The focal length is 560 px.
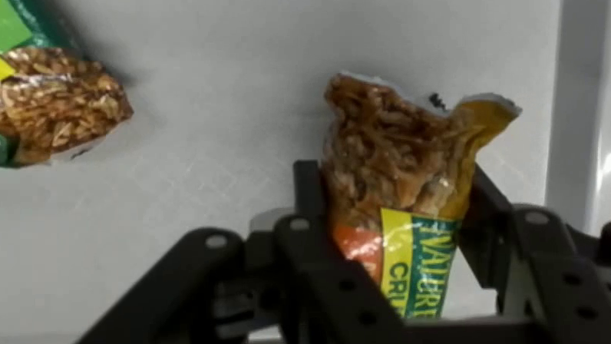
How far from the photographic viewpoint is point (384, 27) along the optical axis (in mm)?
193

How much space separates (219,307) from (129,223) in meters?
0.116

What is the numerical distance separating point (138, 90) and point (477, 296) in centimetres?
16.0

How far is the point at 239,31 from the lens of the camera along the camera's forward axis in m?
0.191

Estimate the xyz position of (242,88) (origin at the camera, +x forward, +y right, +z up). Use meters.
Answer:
(0.200, -0.023, 0.030)

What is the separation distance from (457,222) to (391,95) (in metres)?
0.037

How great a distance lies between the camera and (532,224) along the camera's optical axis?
0.129 meters

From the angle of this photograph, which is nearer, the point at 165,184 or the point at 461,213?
the point at 461,213

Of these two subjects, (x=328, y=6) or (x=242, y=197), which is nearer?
(x=328, y=6)

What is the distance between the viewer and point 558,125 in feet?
0.684

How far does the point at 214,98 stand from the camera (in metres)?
0.201

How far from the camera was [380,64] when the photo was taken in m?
0.198

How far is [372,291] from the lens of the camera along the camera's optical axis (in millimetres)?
99

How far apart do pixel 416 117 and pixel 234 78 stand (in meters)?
0.079

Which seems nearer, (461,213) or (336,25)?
(461,213)

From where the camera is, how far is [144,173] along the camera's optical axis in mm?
213

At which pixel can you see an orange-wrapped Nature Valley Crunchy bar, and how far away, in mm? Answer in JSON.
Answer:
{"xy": [401, 196], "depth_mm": 143}

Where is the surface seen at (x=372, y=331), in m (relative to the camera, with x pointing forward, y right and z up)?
(0.089, 0.010, -0.025)
